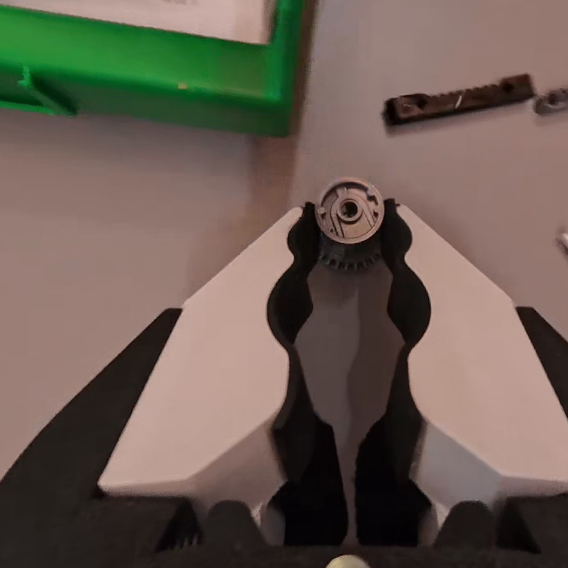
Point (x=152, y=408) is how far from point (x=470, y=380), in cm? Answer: 5.3 cm
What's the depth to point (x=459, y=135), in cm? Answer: 16.1 cm
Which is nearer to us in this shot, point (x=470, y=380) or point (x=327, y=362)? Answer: Point (x=470, y=380)
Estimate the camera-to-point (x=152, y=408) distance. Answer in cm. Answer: 8.0 cm
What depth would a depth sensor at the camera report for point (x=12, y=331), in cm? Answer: 16.9 cm
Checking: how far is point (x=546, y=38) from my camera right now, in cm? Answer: 15.8 cm
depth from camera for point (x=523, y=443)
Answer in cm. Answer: 6.5 cm
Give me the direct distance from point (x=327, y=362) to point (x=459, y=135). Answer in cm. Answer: 9.6 cm
